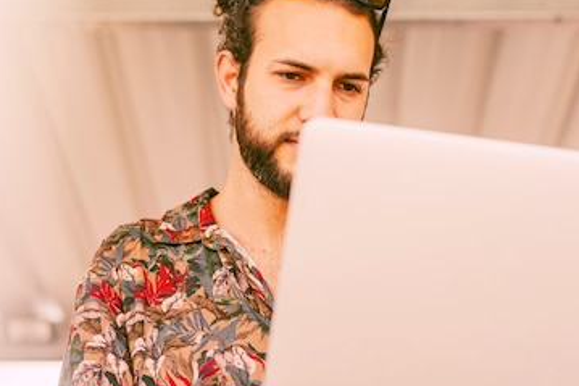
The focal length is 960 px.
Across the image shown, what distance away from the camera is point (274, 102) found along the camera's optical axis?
1559 mm

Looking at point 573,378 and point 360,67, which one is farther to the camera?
point 360,67

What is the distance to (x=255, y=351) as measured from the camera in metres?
1.25

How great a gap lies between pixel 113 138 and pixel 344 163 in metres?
2.52

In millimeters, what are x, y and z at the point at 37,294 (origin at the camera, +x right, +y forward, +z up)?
(-1114, 4256, -449)

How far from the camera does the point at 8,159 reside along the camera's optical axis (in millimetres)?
3321

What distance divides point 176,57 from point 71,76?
34cm

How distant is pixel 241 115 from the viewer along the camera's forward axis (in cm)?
161

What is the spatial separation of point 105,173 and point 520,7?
1.63m

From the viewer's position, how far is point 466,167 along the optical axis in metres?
0.81

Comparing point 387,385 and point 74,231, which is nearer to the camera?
point 387,385

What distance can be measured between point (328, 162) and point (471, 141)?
0.13m

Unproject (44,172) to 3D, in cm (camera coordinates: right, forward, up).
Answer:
(-87, 339, 7)

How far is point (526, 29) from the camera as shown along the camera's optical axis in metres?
2.70

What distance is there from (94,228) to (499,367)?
3068 mm

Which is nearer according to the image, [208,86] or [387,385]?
[387,385]

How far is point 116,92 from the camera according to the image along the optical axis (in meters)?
2.99

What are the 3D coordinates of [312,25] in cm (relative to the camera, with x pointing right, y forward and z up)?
(4, 160, 28)

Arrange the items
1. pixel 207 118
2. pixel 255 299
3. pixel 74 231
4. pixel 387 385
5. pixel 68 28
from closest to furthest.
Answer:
pixel 387 385
pixel 255 299
pixel 68 28
pixel 207 118
pixel 74 231

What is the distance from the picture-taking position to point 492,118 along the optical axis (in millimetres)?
3126

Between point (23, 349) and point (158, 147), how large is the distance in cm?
168

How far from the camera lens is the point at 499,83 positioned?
2.95 m

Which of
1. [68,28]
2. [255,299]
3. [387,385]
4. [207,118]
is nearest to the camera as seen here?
[387,385]
